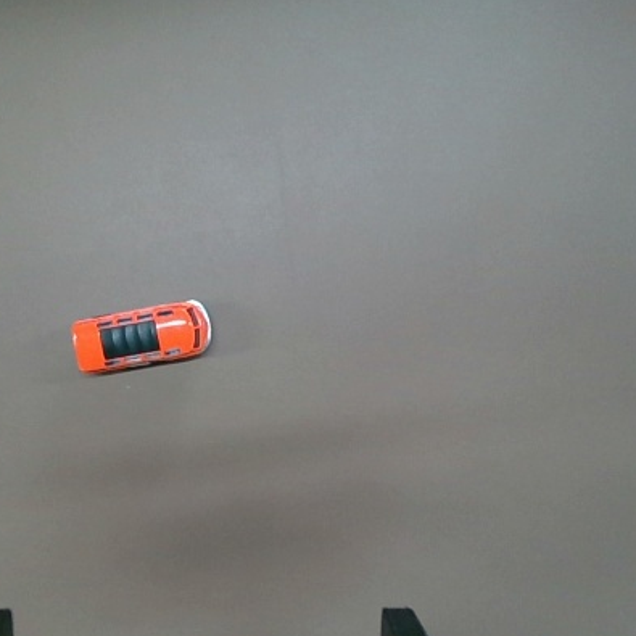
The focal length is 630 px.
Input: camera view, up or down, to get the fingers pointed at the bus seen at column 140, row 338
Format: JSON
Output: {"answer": "up"}
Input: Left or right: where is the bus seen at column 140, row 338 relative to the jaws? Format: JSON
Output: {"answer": "left"}
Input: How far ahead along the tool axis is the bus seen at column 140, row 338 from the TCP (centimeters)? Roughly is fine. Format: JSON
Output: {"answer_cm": 40}
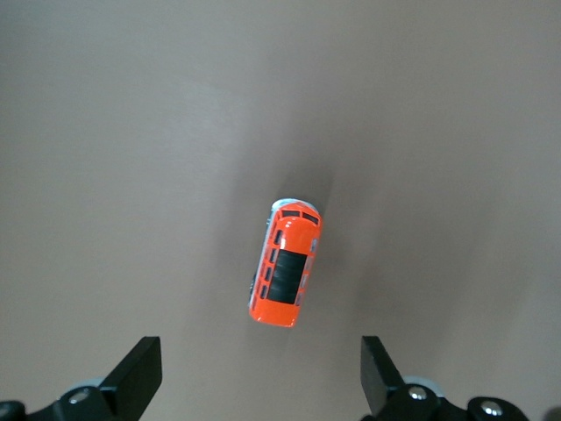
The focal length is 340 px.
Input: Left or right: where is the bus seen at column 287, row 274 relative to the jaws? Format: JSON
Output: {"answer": "right"}
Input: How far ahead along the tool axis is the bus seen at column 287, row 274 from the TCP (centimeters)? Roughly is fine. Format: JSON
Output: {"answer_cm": 15}
